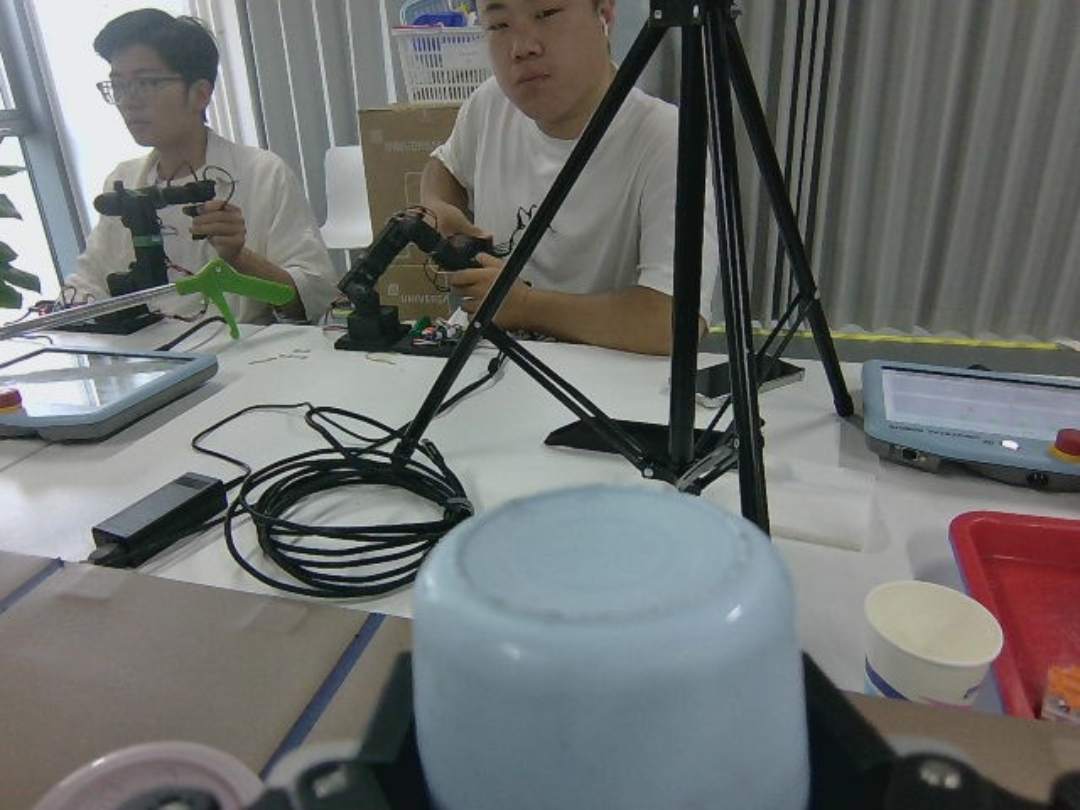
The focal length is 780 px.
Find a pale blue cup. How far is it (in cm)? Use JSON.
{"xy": [603, 648], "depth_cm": 9.5}
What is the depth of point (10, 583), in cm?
51.6
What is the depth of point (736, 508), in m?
0.681
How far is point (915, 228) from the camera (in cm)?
304.1
